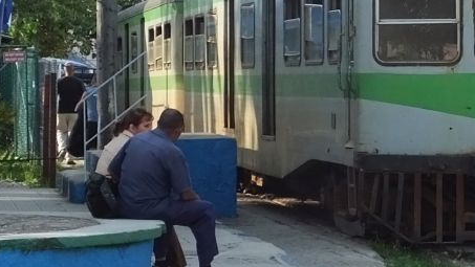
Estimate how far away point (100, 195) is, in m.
12.297
